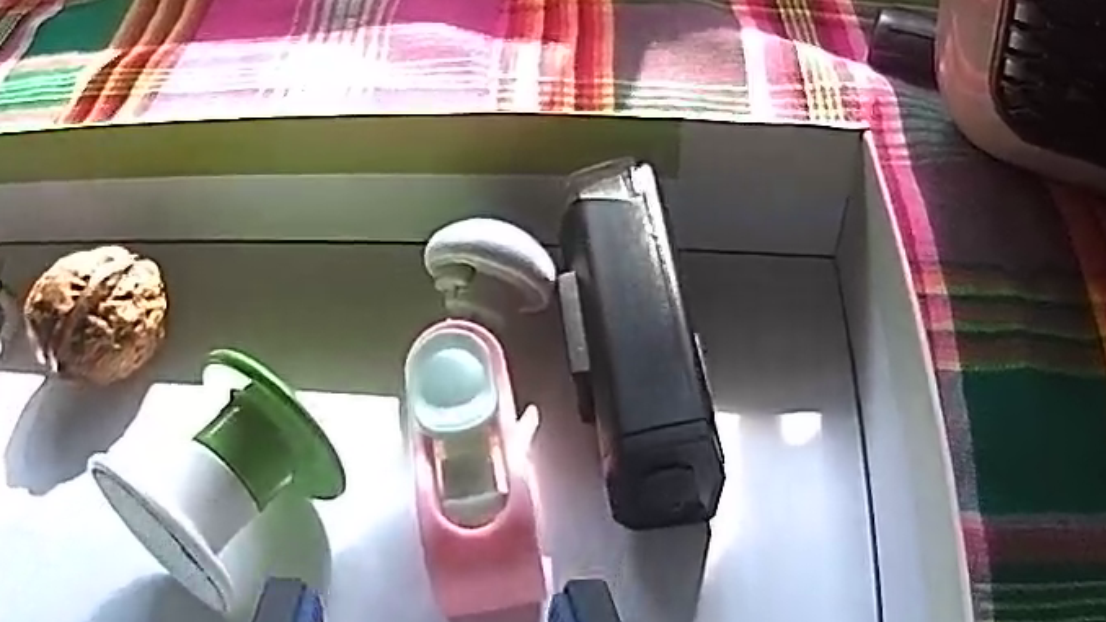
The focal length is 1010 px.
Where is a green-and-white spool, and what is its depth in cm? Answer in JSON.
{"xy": [225, 480], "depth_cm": 15.8}
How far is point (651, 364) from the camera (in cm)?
15.8
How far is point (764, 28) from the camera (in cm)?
26.9
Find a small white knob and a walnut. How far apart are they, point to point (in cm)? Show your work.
Small white knob: at (486, 263), depth ≈ 18.5 cm
Walnut: at (95, 312), depth ≈ 19.3 cm
Difference across the image ≈ 7.8 cm
Depth difference = 19.3 − 18.5 = 0.8 cm
Distance = √(difference across the image² + depth difference²) = √(7.8² + 0.8²) = 7.8 cm
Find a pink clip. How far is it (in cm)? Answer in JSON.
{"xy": [475, 488], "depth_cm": 15.5}
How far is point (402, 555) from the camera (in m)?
0.172
